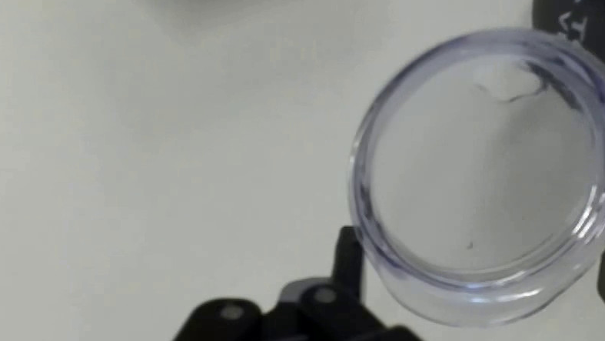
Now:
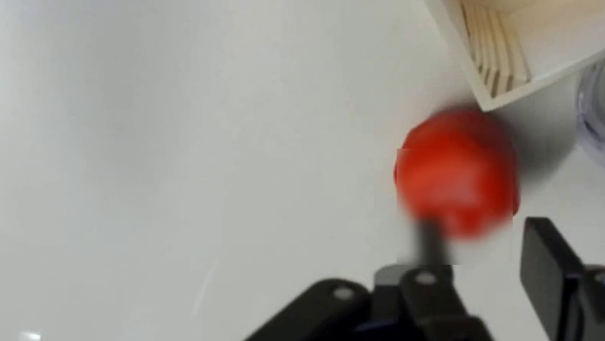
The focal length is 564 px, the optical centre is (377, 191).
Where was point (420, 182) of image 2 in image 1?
moved
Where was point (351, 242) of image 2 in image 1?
[45, 230]
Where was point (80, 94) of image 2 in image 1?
out of view
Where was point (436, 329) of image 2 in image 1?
on the gripper
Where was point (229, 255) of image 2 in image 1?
out of view
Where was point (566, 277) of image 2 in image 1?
on the gripper
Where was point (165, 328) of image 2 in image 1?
out of view
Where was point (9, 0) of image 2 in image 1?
out of view
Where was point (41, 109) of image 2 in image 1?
out of view
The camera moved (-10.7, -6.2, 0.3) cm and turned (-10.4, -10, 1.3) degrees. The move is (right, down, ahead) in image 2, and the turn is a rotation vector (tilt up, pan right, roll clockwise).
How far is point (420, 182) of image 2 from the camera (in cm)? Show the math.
Same point in image 1: it moved, so can't triangulate
Depth by eye: about 23.5 cm
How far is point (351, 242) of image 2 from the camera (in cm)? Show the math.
Same point in image 1: (45, 230)
Lens distortion: small
Corrected for the turn = (45, 230) rotated by (10.4, 10, -1.3) degrees = (166, 134)
Shift in x = 166 - 351 = -185 px
Pixels from centre = 166 - 377 = -211 px
Depth = (focal length * move right - pixels from centre * move ahead) / shift = (564 * (-10.7) - (-211) * 0.3) / (-185) = (-6034.8 - (-63.3)) / (-185) = -5971.5 / (-185) = 32.3 cm
